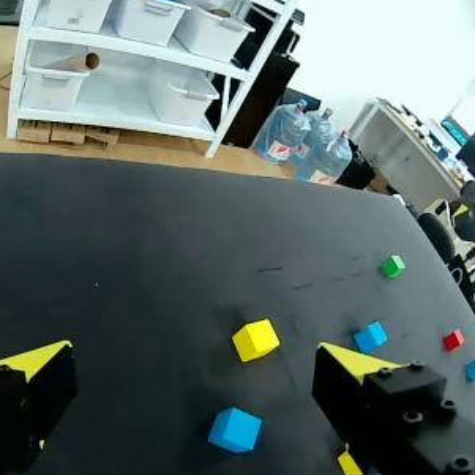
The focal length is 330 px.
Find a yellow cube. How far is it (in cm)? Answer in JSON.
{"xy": [258, 338], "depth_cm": 30.2}
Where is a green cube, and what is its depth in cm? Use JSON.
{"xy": [393, 265], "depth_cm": 51.7}
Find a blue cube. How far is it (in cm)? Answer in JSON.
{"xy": [235, 428], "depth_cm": 23.2}
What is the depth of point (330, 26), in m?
1.870
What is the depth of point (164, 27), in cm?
123.4
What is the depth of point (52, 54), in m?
1.284
